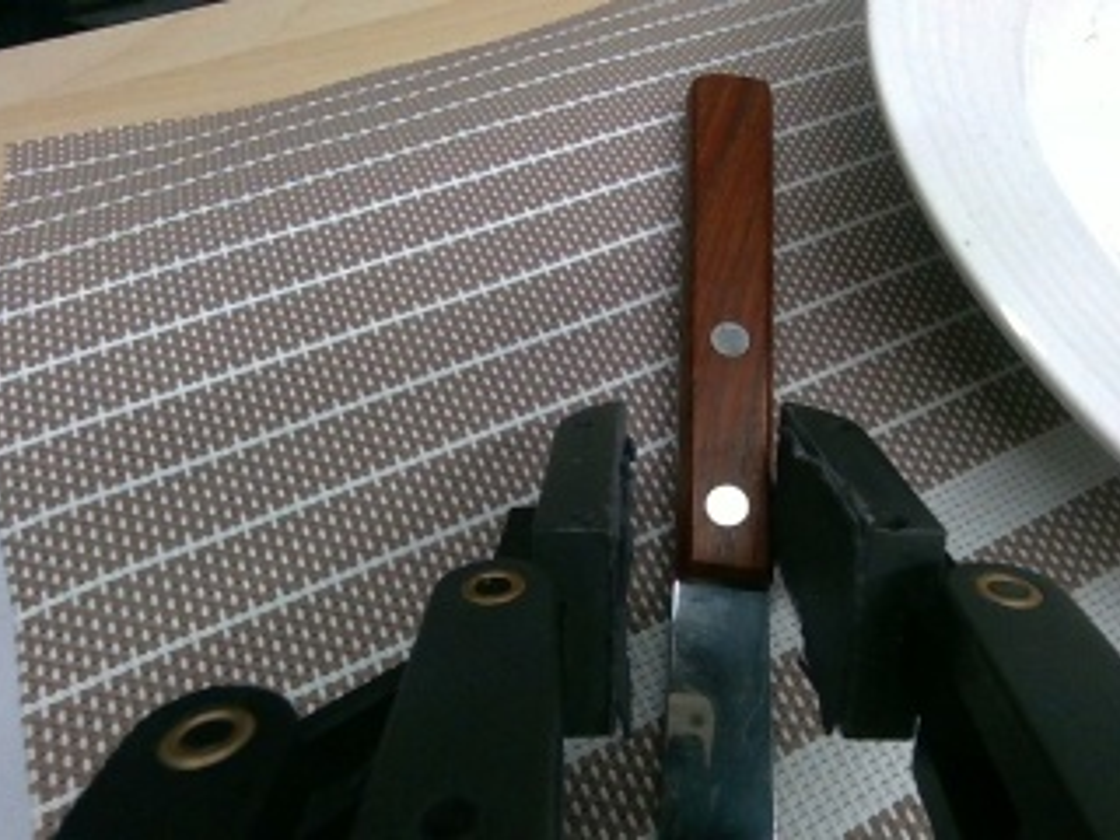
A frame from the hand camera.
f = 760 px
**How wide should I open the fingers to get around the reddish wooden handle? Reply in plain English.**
Around 0.011 m, I'd say.

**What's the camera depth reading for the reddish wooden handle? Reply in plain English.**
Depth: 0.095 m.

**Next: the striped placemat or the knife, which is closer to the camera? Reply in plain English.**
The knife is the nearer one.

